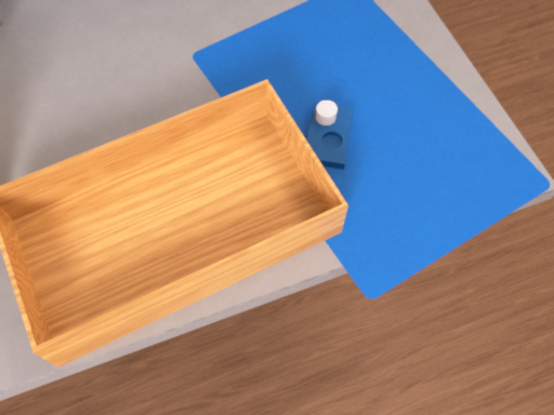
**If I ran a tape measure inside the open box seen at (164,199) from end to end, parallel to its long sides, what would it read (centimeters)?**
35

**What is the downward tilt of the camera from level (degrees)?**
63

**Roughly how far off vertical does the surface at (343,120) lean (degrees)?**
90

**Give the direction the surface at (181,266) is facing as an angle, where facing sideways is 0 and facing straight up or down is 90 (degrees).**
90

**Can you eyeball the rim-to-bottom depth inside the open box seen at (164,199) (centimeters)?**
7

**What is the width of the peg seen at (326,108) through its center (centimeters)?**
3

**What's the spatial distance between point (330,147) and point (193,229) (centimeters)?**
21

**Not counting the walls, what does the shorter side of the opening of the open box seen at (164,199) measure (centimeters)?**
19

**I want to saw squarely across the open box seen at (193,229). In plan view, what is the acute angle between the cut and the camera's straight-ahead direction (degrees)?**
27

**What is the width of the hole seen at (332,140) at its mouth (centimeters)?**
3

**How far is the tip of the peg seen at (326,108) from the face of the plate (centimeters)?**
2

